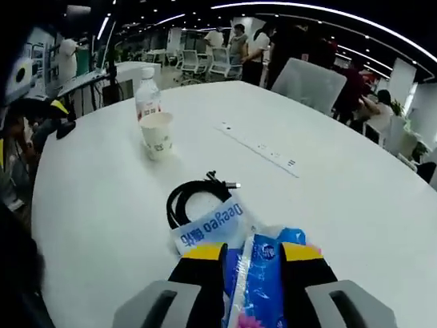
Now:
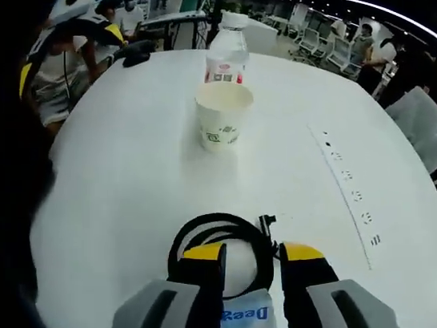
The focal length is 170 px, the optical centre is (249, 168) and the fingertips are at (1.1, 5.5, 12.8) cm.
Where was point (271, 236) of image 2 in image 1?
[218, 180]
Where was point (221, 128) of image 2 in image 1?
[163, 138]
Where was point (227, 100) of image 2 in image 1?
[160, 120]
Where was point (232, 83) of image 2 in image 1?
[156, 113]
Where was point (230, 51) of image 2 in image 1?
[150, 94]
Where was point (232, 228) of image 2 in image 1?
[195, 186]
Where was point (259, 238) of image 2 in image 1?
[213, 185]
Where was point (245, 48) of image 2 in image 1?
[157, 89]
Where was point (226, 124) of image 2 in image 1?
[165, 135]
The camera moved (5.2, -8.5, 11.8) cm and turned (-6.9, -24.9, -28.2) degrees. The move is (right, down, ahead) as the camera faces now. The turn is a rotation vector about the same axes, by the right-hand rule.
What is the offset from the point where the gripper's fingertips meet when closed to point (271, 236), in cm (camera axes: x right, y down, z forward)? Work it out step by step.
Same point in image 1: (218, 180)
Lens distortion: small
With the camera's turn undone = (218, 180) rotated by (6.9, 24.9, 28.2) degrees = (293, 162)
Parallax in y = 162 - 236 = -74 px
Pixels from centre = 162 - 168 = -6 px
Depth = (focal length × move down - pixels from centre × move ahead) / parallax = (170 × (-8.5) - (-6) × 11.8) / (-74) = (-1445 - (-70.8)) / (-74) = -1374.2 / (-74) = 18.6 cm
Right of the camera ≈ 2.6 cm
Down from the camera ≈ 7.9 cm
From the fingertips = (right, down, depth) - fingertips = (2.6, 7.9, 18.6) - (1.1, 5.5, 12.8) = (1.5, 2.4, 5.8) cm
Between the fingers? no
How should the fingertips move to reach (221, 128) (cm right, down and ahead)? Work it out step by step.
Same point in image 1: (163, 138)
Lens distortion: too large to triangulate
Depth by eye ≈ 19.1 cm
Right of the camera = (x - centre x) × depth / focal length = (221 - 249) × 19.1 / 170 = -3.1 cm
Down from the camera = (y - centre y) × depth / focal length = (128 - 168) × 19.1 / 170 = -4.5 cm
From the fingertips = (right, down, depth) - fingertips = (-3.1, -4.5, 19.1) - (1.1, 5.5, 12.8) = (-4.2, -10.0, 6.3) cm
Between the fingers? no
